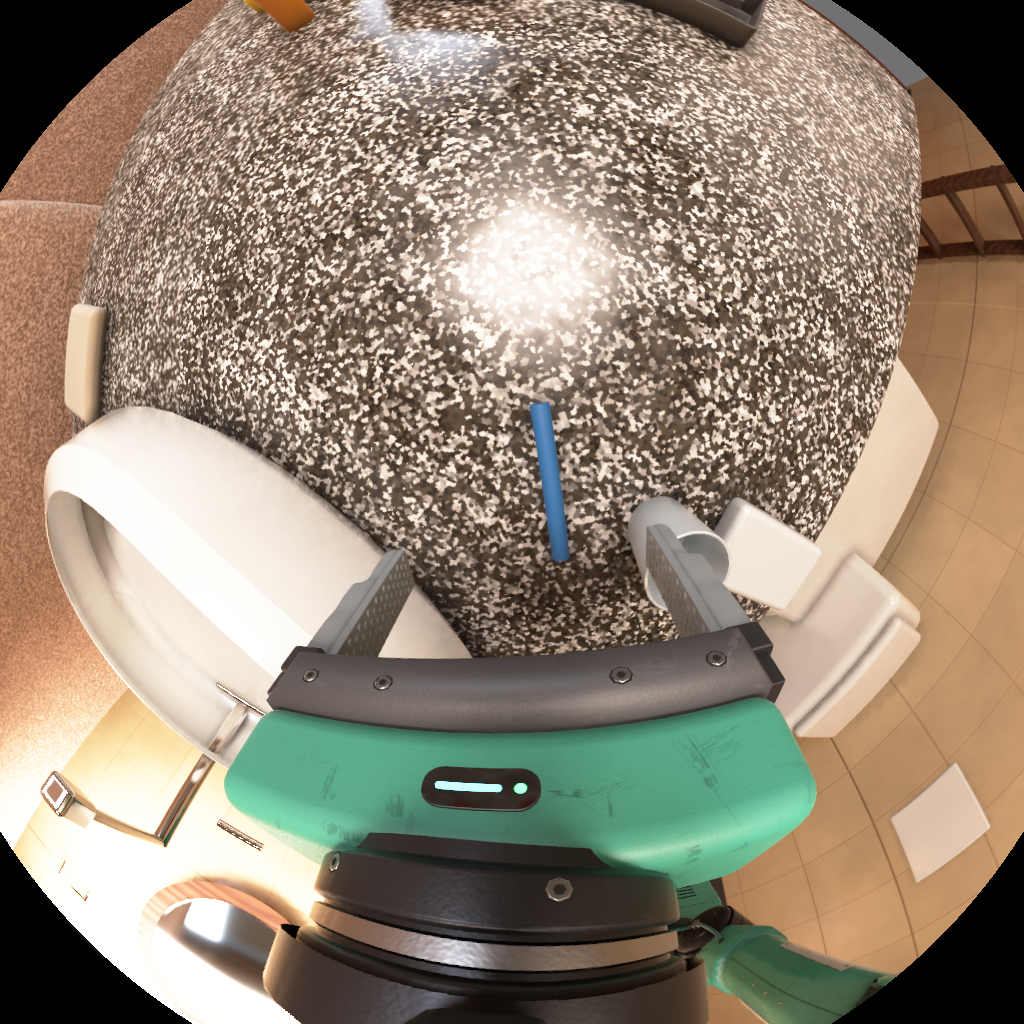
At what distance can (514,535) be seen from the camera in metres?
0.312

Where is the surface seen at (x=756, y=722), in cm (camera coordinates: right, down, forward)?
(4.2, 3.6, 4.5)

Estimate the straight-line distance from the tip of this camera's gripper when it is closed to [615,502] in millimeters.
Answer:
157

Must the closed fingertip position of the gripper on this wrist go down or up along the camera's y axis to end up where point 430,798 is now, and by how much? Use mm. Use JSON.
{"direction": "down", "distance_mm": 24}

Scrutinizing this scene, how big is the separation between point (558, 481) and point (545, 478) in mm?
11

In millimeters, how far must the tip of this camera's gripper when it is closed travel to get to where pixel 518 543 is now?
152

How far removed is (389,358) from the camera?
26.0cm

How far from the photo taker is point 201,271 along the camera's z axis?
22.1cm

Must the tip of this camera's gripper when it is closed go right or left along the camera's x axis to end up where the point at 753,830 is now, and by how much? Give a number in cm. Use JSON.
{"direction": "right", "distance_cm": 2.9}

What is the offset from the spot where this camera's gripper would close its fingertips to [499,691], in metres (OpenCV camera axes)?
(-0.008, 0.015, -0.097)

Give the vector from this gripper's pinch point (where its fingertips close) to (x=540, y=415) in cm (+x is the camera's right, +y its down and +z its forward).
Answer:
(1.5, -9.1, 9.4)

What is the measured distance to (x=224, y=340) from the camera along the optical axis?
0.831 feet

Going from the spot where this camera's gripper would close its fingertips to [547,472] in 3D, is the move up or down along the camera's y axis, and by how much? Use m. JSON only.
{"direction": "up", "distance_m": 0.051}

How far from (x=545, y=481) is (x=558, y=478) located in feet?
0.034

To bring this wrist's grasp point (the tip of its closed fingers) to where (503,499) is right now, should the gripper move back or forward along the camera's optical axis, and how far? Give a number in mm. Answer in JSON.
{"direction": "forward", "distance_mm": 137}

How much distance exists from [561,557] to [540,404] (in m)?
0.126

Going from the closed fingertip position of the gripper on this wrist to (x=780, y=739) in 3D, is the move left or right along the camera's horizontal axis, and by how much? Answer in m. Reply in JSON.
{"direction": "right", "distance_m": 0.039}

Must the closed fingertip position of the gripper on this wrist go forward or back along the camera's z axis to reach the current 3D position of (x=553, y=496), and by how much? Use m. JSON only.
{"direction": "forward", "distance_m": 0.117}

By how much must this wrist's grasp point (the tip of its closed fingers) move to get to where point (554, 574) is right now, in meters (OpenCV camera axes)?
(0.033, 0.036, 0.162)

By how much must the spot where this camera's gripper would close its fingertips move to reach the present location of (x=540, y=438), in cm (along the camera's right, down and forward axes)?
(1.5, -7.5, 10.1)
